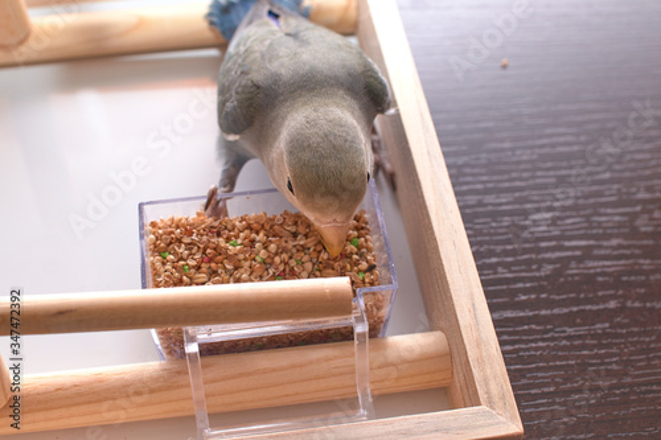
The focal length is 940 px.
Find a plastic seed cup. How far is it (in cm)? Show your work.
Position in the image: (279, 340)
Opposite edges: (142, 263), (395, 284)
Size in pixels = √((395 − 142)² + (284 − 263)²) = 254 px
Real size ≈ 7.0 cm
Distance = focal length × real size / size in pixels = 940 × 7.0 / 254 = 25.9 cm
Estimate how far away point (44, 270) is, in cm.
27.8
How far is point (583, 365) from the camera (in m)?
0.28
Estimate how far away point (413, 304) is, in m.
0.28
